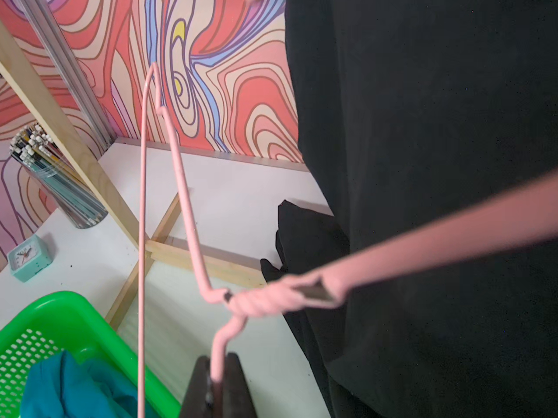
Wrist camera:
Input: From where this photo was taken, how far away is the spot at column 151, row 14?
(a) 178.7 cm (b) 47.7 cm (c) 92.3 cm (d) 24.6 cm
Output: b
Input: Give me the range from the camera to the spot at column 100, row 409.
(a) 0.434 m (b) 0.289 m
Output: b
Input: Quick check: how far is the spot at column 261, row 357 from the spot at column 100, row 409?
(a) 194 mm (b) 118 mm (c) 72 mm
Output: a
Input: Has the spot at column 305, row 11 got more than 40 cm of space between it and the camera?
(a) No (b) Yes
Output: a
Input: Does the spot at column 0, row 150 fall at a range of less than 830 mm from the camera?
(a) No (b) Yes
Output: b
